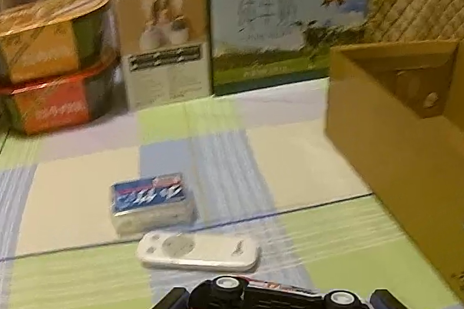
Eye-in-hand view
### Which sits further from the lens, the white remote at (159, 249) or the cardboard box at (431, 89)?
The cardboard box

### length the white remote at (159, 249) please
11.8 cm

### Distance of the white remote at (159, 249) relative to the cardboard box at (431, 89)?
43.8 cm

